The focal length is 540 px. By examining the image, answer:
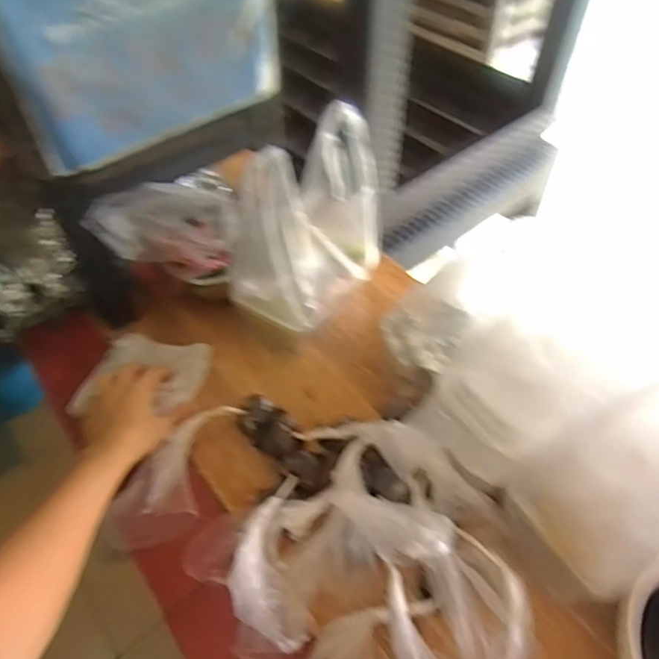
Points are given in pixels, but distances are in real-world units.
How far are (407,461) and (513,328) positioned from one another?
0.157 m

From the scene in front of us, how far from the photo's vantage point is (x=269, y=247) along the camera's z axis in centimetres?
59.0

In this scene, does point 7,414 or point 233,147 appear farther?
point 7,414

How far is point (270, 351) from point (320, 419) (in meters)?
0.122

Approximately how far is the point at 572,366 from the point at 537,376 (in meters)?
0.037

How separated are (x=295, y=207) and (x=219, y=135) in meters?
0.164

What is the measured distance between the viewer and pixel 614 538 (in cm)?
45.7

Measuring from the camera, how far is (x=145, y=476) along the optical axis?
0.583 m

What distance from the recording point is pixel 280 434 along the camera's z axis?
1.965 ft

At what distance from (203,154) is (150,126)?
9.7 cm

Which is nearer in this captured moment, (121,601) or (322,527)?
(322,527)

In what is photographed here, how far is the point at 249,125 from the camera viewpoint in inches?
26.43

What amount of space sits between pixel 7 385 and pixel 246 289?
1181 mm

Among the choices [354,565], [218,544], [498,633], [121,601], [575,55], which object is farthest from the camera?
[121,601]

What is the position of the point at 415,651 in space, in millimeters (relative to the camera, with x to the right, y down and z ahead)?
(70, 261, 452)

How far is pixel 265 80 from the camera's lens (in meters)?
0.628

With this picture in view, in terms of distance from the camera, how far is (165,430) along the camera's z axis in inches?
24.20

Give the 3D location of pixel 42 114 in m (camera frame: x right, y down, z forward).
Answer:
(-0.271, -0.203, 0.499)

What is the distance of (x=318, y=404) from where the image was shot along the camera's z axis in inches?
26.37

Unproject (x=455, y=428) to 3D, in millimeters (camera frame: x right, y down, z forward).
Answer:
(128, 99, 551)

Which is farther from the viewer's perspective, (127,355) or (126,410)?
(127,355)

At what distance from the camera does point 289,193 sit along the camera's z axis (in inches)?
22.24

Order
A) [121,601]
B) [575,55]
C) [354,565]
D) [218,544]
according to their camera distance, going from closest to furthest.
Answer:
[354,565]
[218,544]
[575,55]
[121,601]
